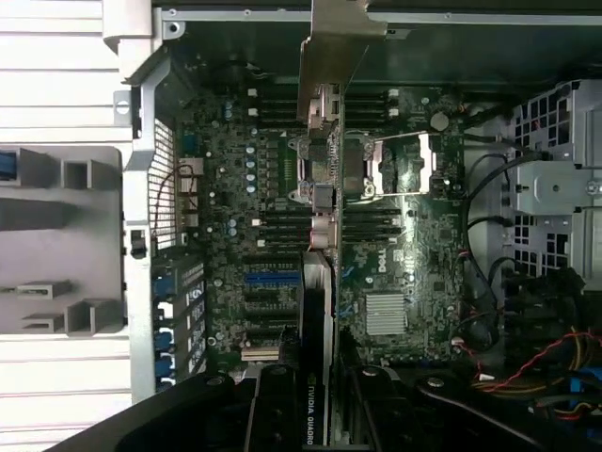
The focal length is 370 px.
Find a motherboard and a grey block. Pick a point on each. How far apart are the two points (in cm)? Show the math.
Motherboard: at (247, 220), depth ~ 40.0 cm
Grey block: at (20, 214), depth ~ 33.6 cm
Offset across the image ~ 20.0 cm
Depth offset = 40.0 - 33.6 = 6.4 cm
Distance = sqrt(offset across the image**2 + depth offset**2) = sqrt(20.0**2 + 6.4**2) = 21.0 cm
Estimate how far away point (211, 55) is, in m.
0.31
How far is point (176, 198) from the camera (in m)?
0.36
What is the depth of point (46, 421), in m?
0.42
